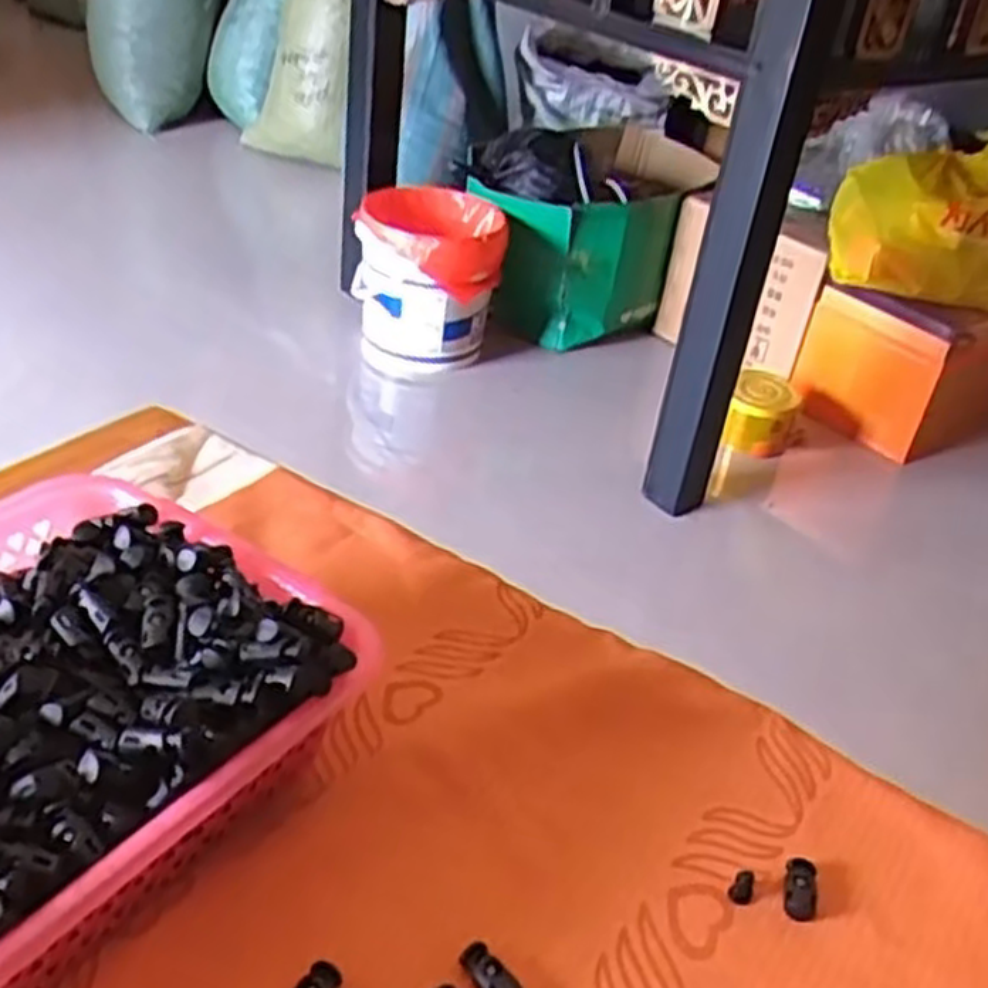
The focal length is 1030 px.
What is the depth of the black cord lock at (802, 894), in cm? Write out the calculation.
Edges: (800, 857), (800, 922)
True size ≈ 2.9 cm
Apparent size = 922 − 857 = 65 px
Depth = focal length × true size ÷ apparent size = 1030 × 2.9 ÷ 65 = 46.0 cm
